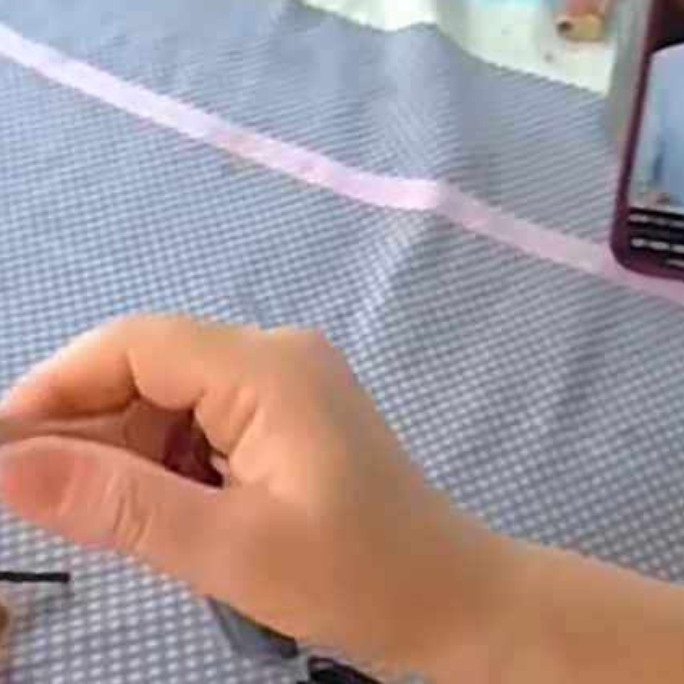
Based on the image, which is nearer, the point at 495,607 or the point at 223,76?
the point at 495,607

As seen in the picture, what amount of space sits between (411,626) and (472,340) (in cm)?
20.5

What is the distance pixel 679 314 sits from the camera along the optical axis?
1.560 ft

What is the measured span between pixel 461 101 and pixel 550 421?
194 millimetres

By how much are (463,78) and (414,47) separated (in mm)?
32

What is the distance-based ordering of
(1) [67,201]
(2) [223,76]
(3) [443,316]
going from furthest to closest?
(2) [223,76], (1) [67,201], (3) [443,316]

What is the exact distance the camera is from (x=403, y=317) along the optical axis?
0.465 m

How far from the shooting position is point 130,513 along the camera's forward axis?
0.244 m

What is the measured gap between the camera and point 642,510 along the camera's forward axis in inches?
15.93

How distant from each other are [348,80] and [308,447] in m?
0.351

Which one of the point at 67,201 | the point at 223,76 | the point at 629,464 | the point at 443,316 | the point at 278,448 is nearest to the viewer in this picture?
the point at 278,448

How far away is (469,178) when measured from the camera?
525 mm

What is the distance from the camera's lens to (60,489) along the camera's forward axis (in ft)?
0.799

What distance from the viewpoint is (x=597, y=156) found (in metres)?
0.534

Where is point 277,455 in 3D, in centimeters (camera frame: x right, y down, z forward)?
(-1.4, 2.5, 26.0)

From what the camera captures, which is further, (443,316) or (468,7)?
(468,7)

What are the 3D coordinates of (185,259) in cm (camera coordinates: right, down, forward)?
(-6.2, -3.2, 49.4)

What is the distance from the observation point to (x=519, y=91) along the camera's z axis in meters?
0.573

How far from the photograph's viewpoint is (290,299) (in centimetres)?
47.6

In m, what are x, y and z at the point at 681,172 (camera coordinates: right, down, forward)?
(0.135, -0.067, 0.474)

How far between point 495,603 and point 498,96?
34.4 cm

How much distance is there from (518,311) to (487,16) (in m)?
0.222
